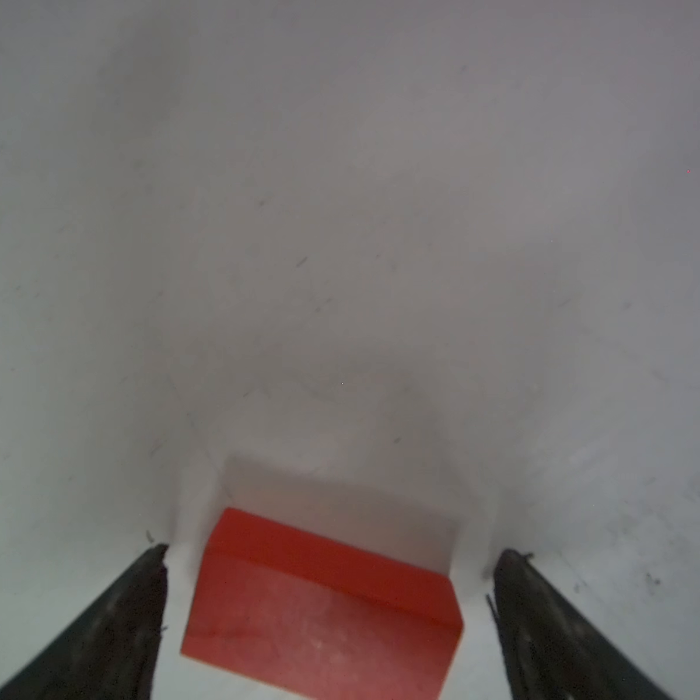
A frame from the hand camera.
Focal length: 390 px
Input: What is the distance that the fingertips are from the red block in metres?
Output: 0.010 metres.
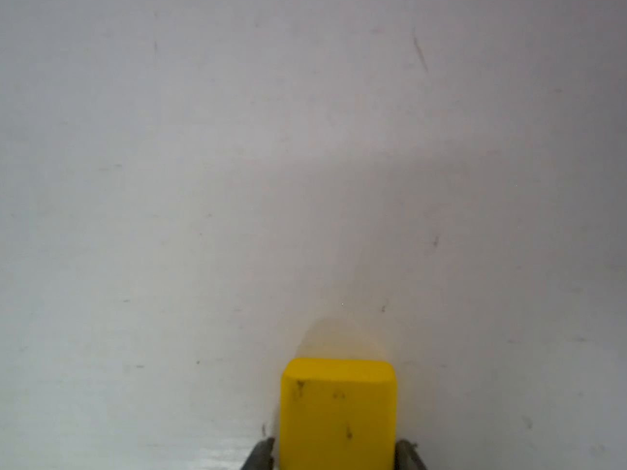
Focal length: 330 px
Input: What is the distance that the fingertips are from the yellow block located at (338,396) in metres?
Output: 0.031 metres.
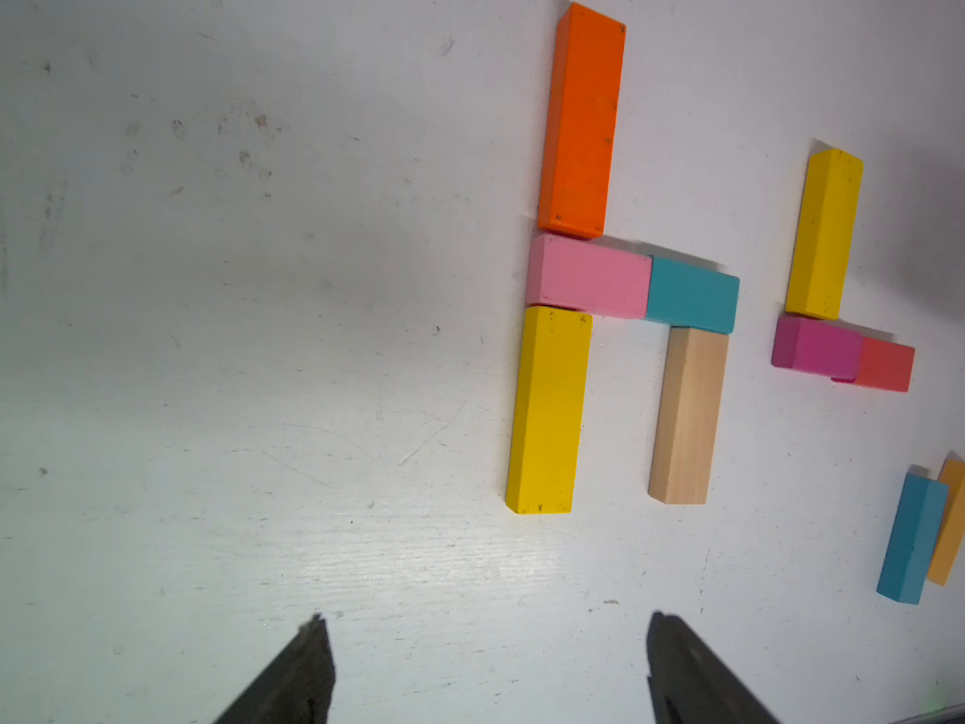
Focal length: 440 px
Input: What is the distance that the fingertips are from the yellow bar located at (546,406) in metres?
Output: 0.116 metres.
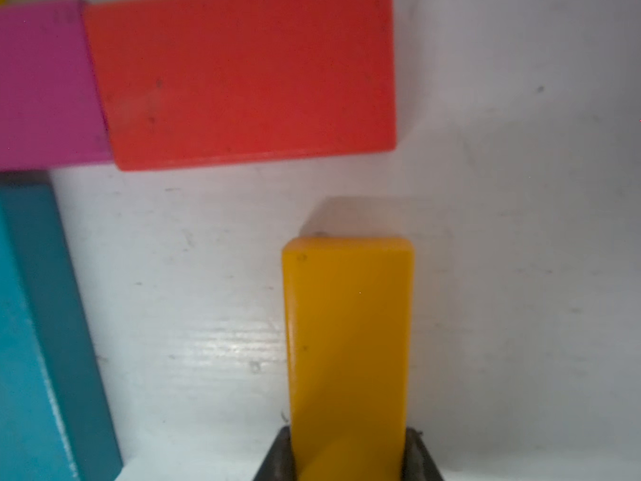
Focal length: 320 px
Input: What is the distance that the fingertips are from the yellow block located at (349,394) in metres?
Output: 0.029 metres.
